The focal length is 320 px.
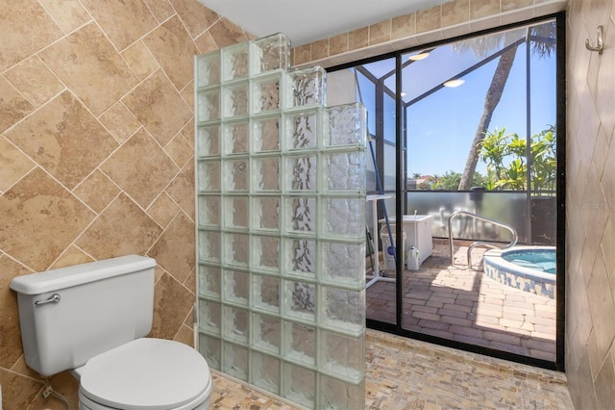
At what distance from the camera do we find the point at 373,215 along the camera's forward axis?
2721 mm

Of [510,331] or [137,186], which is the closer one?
[137,186]

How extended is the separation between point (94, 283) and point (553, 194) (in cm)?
235

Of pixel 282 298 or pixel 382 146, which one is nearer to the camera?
pixel 282 298

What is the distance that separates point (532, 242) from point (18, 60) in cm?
272

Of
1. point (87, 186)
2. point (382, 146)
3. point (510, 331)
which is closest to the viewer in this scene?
point (87, 186)

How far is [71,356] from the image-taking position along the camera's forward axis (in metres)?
1.25

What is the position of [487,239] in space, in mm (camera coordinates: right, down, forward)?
(1207, 229, 2166)

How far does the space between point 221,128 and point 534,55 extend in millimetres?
1860

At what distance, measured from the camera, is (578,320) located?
4.81ft

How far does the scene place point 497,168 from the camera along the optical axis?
2033 millimetres

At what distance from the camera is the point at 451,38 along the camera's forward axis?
6.54 feet

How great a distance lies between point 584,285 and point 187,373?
1626mm

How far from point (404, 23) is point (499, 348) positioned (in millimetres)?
2067

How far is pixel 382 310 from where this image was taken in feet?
7.94

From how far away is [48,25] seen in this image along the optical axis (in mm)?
1313

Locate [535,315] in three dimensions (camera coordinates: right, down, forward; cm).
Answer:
(142, 69, 201)

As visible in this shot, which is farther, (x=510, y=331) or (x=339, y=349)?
(x=510, y=331)

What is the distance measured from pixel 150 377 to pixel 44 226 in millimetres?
759

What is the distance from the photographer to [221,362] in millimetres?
1853

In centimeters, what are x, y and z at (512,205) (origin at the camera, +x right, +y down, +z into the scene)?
(128, 0, 202)

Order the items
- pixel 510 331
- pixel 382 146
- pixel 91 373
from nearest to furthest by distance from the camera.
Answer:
1. pixel 91 373
2. pixel 510 331
3. pixel 382 146

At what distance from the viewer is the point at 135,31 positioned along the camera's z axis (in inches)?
62.7
